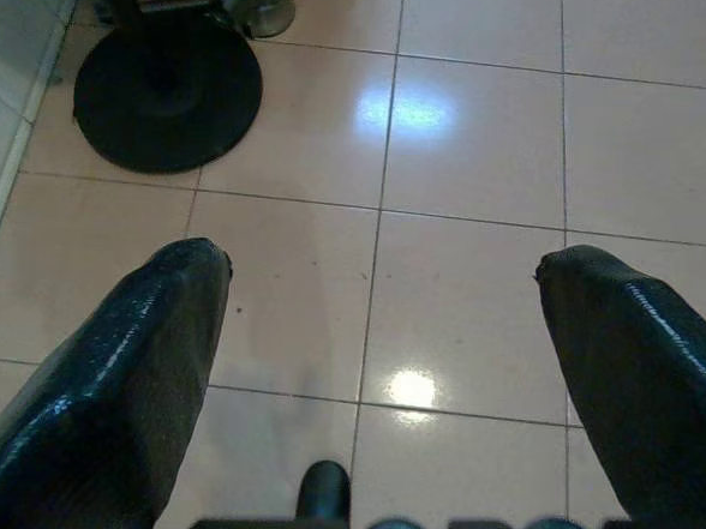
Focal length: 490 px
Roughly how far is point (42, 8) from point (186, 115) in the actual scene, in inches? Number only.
11.8

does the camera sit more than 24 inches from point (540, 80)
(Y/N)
Y

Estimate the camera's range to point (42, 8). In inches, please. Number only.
31.9

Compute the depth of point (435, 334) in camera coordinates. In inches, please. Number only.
28.5

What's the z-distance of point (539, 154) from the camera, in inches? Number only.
31.6

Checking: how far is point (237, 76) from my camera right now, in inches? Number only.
32.5

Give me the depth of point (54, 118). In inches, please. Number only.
32.6

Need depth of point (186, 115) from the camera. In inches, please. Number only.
32.0

